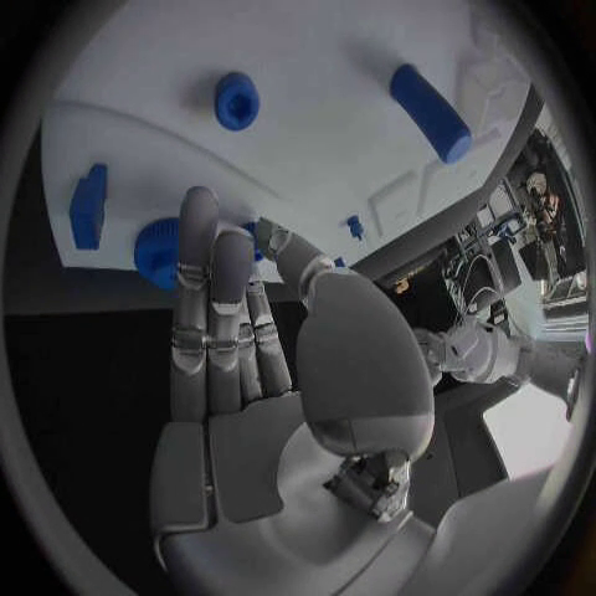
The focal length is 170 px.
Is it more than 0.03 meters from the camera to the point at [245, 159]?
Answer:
Yes.
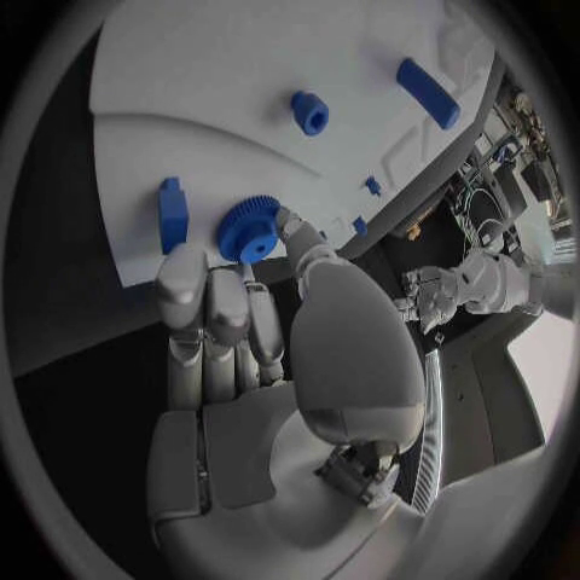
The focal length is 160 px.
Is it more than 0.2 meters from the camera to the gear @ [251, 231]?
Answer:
No.
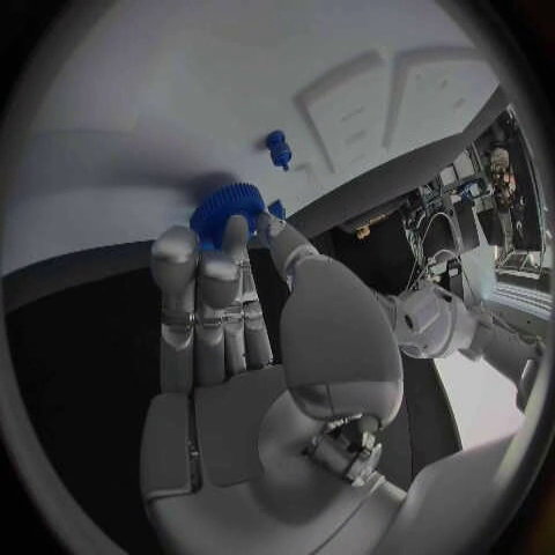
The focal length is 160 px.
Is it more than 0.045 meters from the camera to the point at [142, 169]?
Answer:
Yes.
